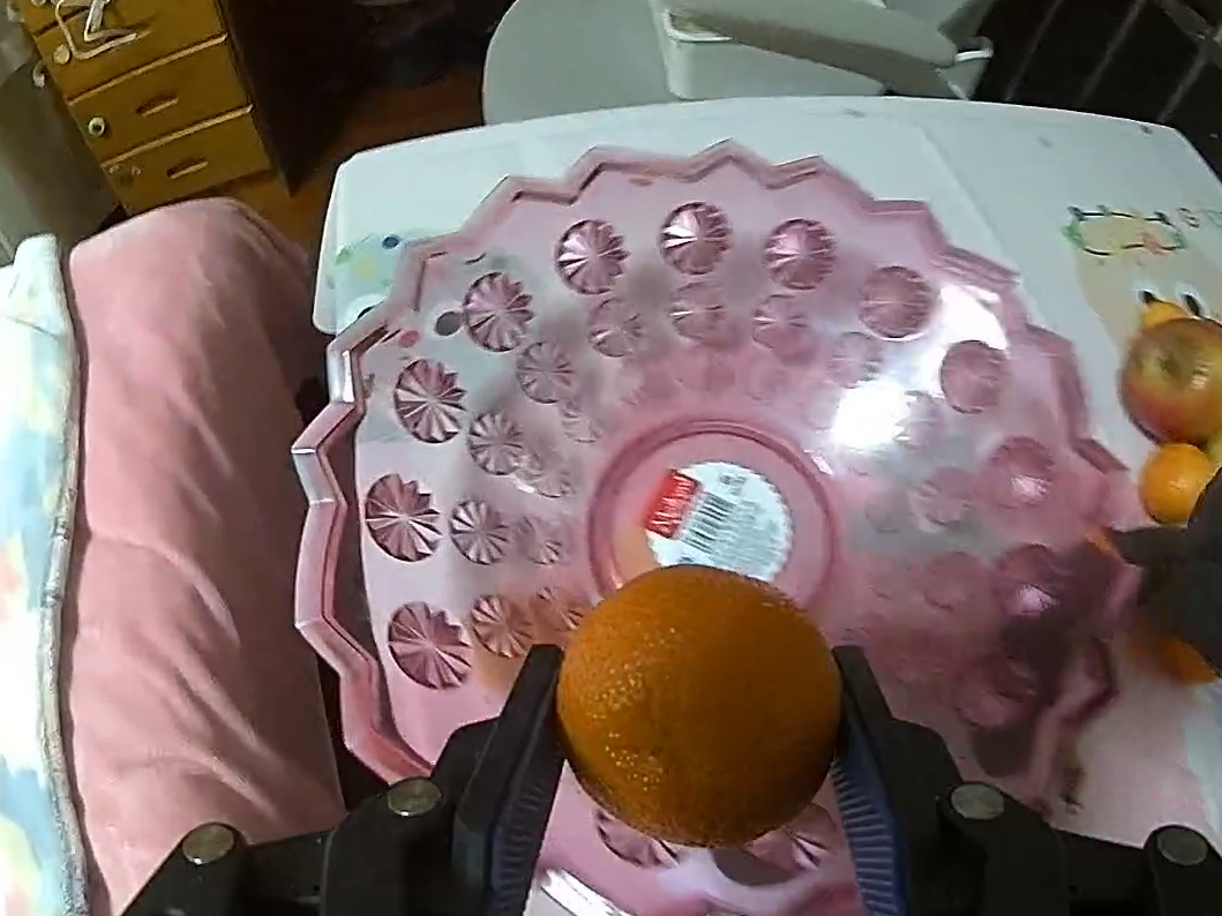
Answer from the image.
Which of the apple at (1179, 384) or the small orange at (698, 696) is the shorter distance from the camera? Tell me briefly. the small orange
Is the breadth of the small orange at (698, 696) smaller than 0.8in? nope
